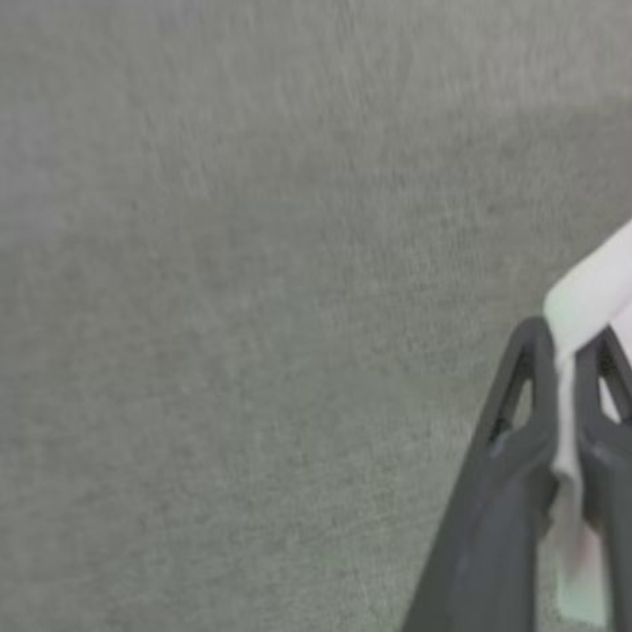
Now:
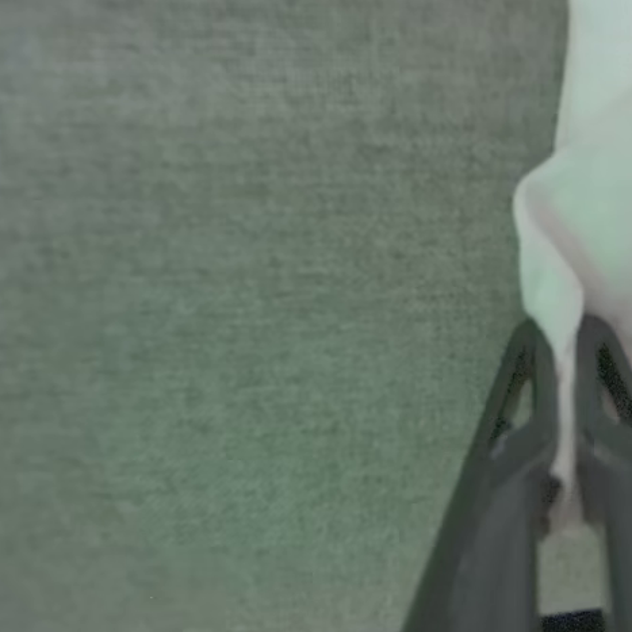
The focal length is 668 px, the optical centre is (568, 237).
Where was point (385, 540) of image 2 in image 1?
out of view
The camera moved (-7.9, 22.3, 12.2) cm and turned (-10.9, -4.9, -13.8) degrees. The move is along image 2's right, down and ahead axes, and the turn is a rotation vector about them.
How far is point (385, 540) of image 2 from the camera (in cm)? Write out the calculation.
Same point in image 1: out of view, so can't triangulate
Depth ≈ 12.5 cm
